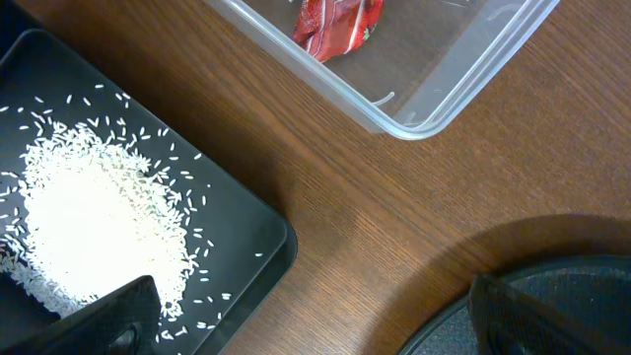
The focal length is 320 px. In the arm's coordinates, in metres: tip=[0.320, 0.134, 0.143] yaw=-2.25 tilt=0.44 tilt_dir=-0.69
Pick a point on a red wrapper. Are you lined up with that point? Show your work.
Red wrapper: at (336, 25)
Spot straight below the gripper: (314, 218)
Error right in the picture ~ 0.014 m
Error up in the picture ~ 0.136 m
Picture right, in the arm's axes = (cos(yaw), sin(yaw)) = (cos(-2.25), sin(-2.25)) = (-0.628, -0.778)
Picture up, in the arm's axes = (-sin(yaw), cos(yaw)) = (0.778, -0.628)
Move = error right * picture right + error up * picture up = 0.014 * (-0.628, -0.778) + 0.136 * (0.778, -0.628) = (0.097, -0.096) m
Target = tip + move = (0.320, 0.134) + (0.097, -0.096) = (0.417, 0.038) m
Length of the move = sqrt(0.097**2 + (-0.096)**2) = 0.136 m
Lined up (within 0.02 m)? 0.136 >= 0.02, so no
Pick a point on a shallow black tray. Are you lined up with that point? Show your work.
Shallow black tray: at (44, 72)
Spot straight below the gripper: (314, 218)
Error right in the picture ~ -0.202 m
Error up in the picture ~ 0.108 m
Picture right, in the arm's axes = (cos(yaw), sin(yaw)) = (cos(-2.25), sin(-2.25)) = (-0.628, -0.778)
Picture up, in the arm's axes = (-sin(yaw), cos(yaw)) = (0.778, -0.628)
Move = error right * picture right + error up * picture up = -0.202 * (-0.628, -0.778) + 0.108 * (0.778, -0.628) = (0.211, 0.089) m
Target = tip + move = (0.320, 0.134) + (0.211, 0.089) = (0.531, 0.223) m
Length of the move = sqrt(0.211**2 + 0.089**2) = 0.229 m
Lined up (within 0.02 m)? 0.229 >= 0.02, so no
